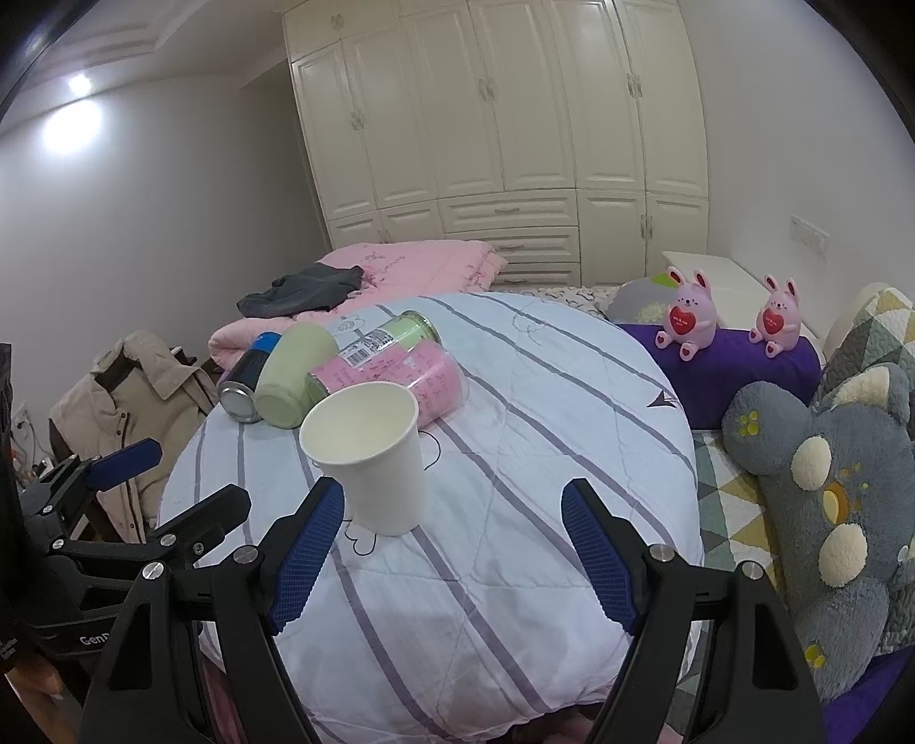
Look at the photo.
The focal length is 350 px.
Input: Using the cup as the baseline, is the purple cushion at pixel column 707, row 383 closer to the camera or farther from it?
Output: Farther.
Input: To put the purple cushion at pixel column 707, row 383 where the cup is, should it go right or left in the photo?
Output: Left.
